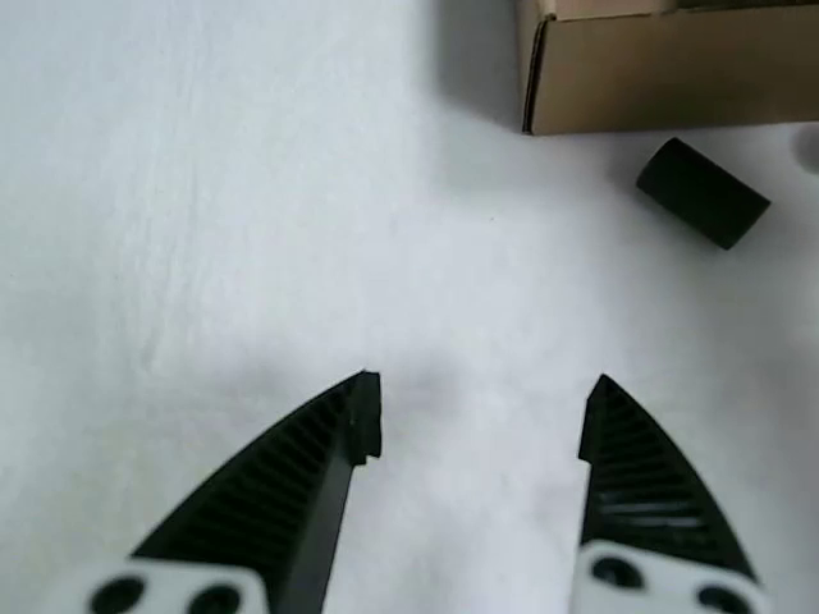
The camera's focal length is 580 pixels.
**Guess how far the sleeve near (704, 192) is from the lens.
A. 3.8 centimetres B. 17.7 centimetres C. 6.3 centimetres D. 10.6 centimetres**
B. 17.7 centimetres

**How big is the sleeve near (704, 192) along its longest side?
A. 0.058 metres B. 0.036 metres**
B. 0.036 metres

